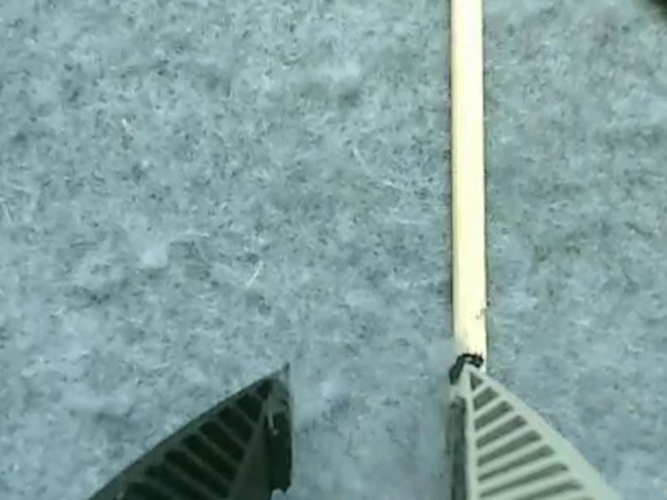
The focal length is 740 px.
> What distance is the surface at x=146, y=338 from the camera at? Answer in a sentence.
The surface at x=146, y=338 lies at roughly 14.1 centimetres from the camera.
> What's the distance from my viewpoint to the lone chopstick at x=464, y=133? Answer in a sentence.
Seen from the camera, the lone chopstick at x=464, y=133 lies at a depth of 13.7 centimetres.
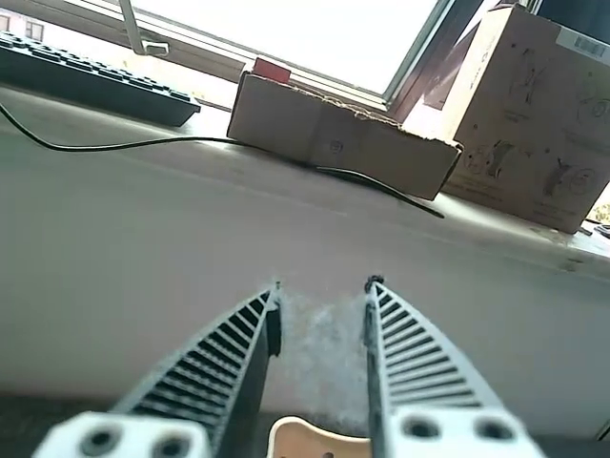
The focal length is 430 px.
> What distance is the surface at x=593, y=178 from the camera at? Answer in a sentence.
The surface at x=593, y=178 lies at roughly 46.0 centimetres from the camera.
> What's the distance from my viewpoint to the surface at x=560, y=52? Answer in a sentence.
Seen from the camera, the surface at x=560, y=52 lies at a depth of 40.5 centimetres.
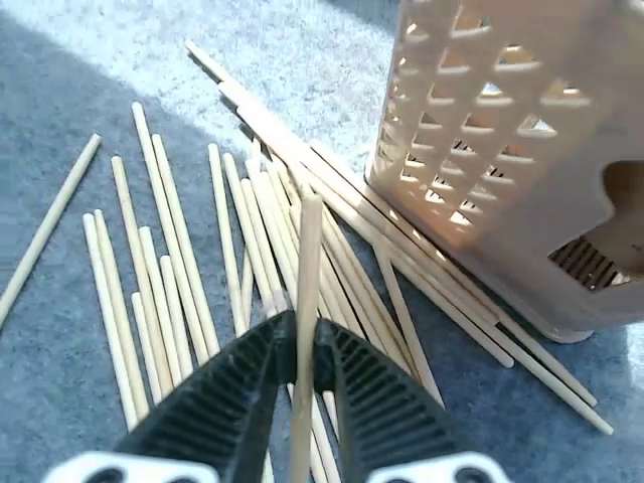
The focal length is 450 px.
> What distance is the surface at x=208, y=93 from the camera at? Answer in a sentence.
The surface at x=208, y=93 lies at roughly 26.4 centimetres from the camera.
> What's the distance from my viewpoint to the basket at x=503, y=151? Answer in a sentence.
Seen from the camera, the basket at x=503, y=151 lies at a depth of 15.2 centimetres.
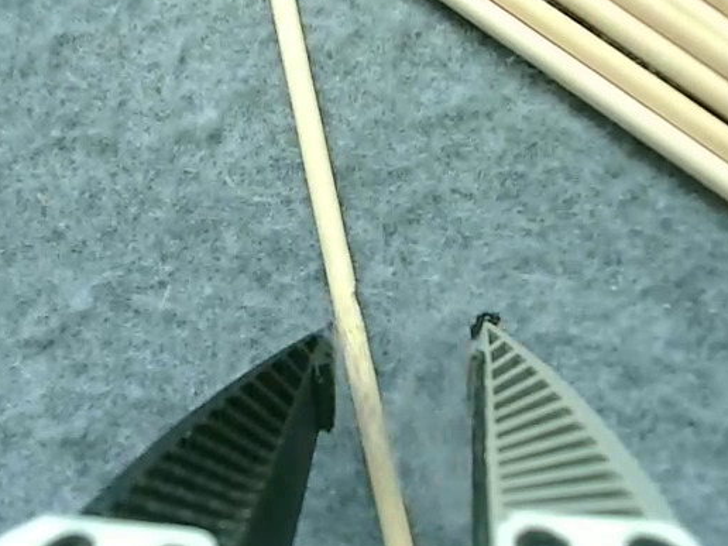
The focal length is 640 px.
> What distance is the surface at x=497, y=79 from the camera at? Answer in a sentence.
The surface at x=497, y=79 lies at roughly 13.7 centimetres from the camera.
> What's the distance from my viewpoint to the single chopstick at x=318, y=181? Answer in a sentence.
Seen from the camera, the single chopstick at x=318, y=181 lies at a depth of 13.8 centimetres.
